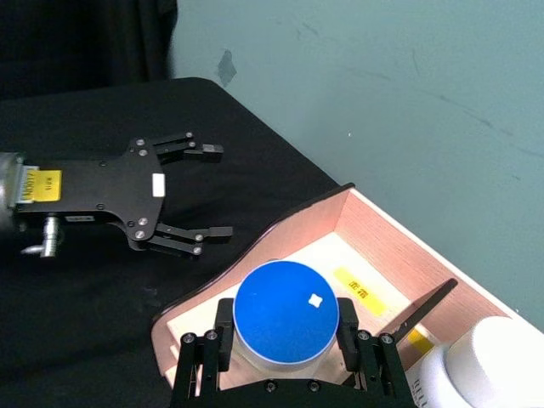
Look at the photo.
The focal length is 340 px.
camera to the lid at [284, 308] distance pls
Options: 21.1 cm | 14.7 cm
14.7 cm
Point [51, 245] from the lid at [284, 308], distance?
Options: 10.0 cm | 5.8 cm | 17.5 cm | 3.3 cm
17.5 cm
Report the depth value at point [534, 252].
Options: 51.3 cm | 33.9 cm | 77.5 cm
33.9 cm
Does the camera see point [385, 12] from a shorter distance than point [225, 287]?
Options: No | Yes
No
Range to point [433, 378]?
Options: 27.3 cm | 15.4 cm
15.4 cm
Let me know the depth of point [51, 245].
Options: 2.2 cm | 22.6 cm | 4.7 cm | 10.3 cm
22.6 cm
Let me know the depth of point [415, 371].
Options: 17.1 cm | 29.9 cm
17.1 cm
